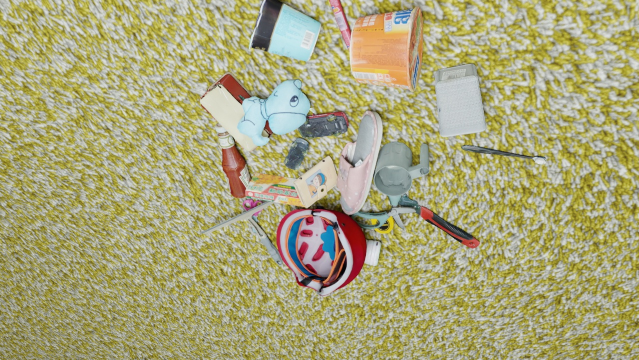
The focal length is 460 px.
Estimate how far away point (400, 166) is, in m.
0.978
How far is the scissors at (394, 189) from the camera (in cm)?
113.1
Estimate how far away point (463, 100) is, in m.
0.865
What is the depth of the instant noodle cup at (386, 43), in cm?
85.4
